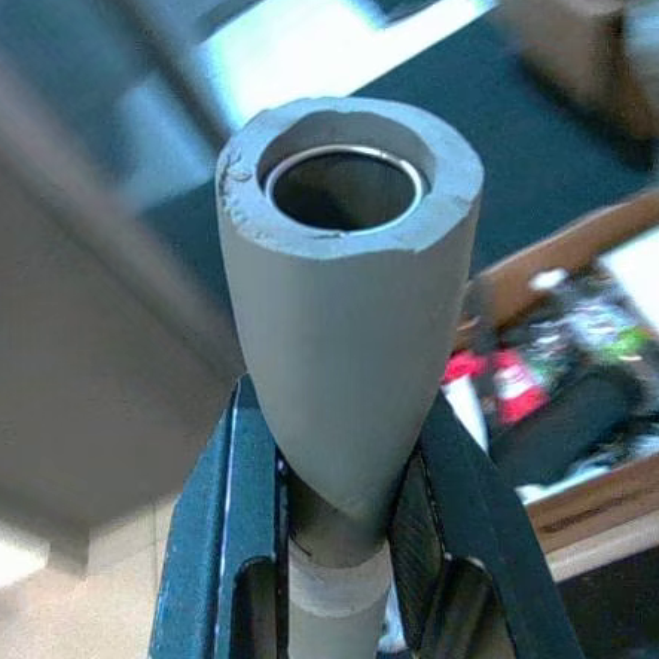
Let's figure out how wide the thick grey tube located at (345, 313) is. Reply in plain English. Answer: I'd put it at 1 in.
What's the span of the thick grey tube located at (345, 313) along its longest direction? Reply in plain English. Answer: Best guess, 2 in.
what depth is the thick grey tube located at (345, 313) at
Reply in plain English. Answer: I'd estimate 2 in.
